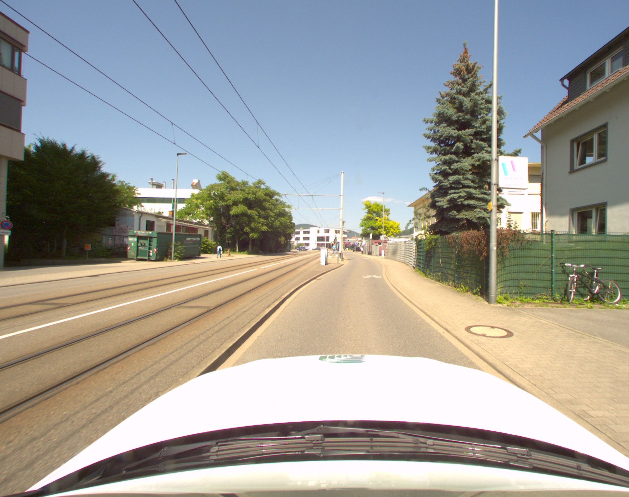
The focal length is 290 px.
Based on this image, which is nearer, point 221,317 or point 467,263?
point 221,317

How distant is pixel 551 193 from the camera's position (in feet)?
41.8

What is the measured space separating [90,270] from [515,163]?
19.8 metres

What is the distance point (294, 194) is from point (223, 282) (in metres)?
23.8

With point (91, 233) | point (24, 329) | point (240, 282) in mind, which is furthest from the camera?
point (91, 233)

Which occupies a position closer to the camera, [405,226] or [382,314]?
[382,314]

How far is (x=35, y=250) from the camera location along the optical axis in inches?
1043

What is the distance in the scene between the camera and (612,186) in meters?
9.67

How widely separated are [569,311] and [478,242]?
275 cm

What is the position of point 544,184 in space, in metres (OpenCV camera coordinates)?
(11.35, -3.10, 13.08)

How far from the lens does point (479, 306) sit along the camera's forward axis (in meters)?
6.54

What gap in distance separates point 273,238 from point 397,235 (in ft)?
105

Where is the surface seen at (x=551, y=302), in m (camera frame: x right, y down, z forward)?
(5.98, 1.34, 6.70)

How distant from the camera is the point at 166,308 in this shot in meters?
6.49

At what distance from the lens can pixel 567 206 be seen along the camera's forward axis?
11.8m

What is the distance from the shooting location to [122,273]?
16037 millimetres

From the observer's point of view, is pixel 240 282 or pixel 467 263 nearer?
pixel 467 263

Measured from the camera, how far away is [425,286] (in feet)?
33.2

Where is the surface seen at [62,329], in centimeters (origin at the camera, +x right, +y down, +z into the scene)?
(-395, 126, 490)

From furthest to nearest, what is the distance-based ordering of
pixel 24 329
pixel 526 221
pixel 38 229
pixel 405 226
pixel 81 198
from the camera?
pixel 38 229, pixel 81 198, pixel 526 221, pixel 405 226, pixel 24 329

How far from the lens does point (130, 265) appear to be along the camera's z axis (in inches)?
817

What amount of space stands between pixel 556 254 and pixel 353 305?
5.57 m

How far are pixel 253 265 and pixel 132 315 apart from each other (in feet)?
47.5
